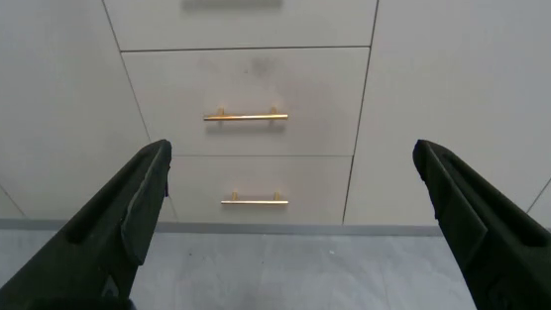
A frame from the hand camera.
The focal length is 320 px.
**Guess the length of the drawers at pixel 247,87. Report lengths in inches. Answer in a sentence.**
Measured end to end, the drawers at pixel 247,87 is approximately 15.5in.

**Please report the distance between the lens and the drawers at pixel 247,87. Report lengths in inches. Answer in a sentence.**
The drawers at pixel 247,87 is at a depth of 22.2in.

